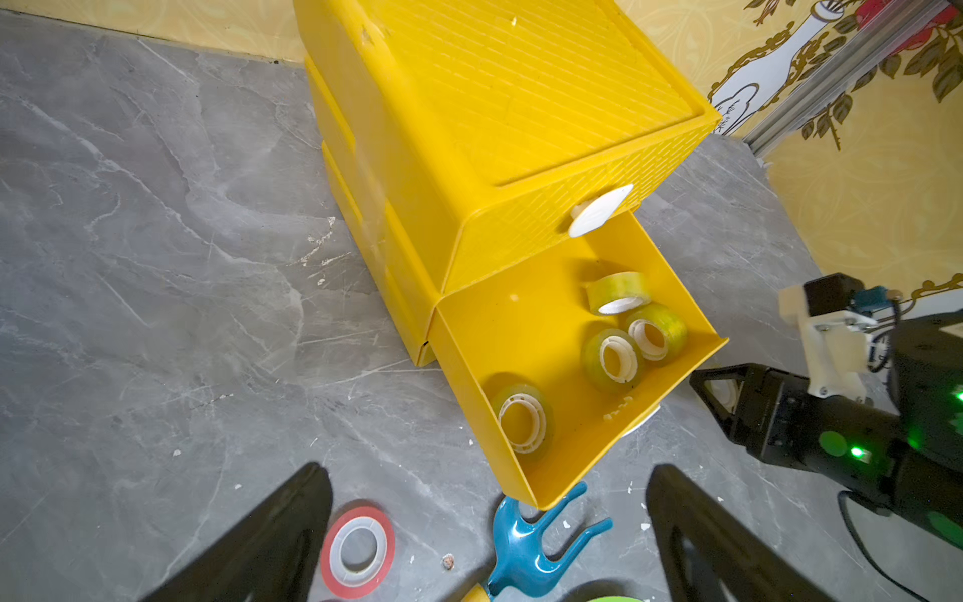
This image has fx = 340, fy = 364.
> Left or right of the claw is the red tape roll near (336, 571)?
Left, that's it.
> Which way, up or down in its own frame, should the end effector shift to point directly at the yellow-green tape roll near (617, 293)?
The gripper should go down.
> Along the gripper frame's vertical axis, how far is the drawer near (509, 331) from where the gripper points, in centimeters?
Shift 6.2 cm down.
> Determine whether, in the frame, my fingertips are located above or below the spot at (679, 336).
The fingertips appear below the spot at (679, 336) in the frame.
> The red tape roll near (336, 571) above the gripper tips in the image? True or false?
False.
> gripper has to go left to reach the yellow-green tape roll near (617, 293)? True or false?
false
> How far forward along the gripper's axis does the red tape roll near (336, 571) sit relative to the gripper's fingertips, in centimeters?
Roughly 6.9 cm ahead of the tips.
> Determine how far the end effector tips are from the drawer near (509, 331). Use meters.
Distance is 0.181 m.
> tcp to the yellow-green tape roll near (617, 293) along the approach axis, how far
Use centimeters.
It's 18.1 cm.
